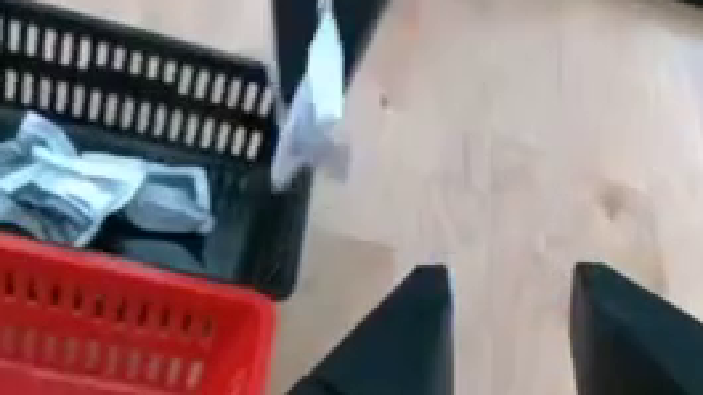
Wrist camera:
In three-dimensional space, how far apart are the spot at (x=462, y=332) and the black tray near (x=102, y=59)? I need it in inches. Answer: 7.4 inches
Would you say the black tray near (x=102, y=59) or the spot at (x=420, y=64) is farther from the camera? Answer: the spot at (x=420, y=64)
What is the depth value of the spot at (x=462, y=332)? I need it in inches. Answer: 14.4 inches
